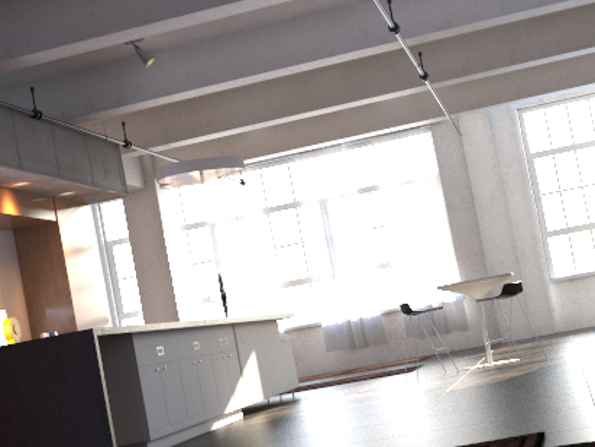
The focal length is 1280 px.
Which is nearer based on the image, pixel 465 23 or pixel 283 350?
pixel 465 23

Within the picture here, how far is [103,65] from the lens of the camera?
1392 centimetres

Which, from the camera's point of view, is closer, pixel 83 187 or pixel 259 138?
pixel 83 187

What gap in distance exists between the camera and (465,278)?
21474 mm

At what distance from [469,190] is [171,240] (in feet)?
16.9

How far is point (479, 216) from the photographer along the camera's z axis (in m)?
21.4

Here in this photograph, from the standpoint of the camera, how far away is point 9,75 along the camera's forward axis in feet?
44.6

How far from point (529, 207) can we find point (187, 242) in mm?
5890

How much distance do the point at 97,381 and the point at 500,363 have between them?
659cm

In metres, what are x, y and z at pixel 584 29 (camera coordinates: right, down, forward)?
(3.43, -2.32, 15.79)

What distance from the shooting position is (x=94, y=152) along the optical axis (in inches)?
568

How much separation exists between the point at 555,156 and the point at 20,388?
14.7 meters

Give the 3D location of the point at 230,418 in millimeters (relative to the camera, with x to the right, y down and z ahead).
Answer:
(-620, 1820, 11845)

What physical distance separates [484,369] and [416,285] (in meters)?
8.21

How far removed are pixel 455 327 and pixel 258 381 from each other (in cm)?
879

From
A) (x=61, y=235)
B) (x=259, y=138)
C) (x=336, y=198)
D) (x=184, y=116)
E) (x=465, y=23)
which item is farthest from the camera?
(x=336, y=198)

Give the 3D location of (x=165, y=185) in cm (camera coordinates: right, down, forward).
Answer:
(-151, -43, 1467)

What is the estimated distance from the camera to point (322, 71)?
16.4 metres

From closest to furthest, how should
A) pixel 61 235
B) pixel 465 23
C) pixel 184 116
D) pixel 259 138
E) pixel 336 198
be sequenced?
pixel 465 23 < pixel 61 235 < pixel 184 116 < pixel 259 138 < pixel 336 198

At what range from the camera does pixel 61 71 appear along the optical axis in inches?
546

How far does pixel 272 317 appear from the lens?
13640 mm

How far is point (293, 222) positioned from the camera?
22203 millimetres

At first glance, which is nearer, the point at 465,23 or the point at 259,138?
the point at 465,23
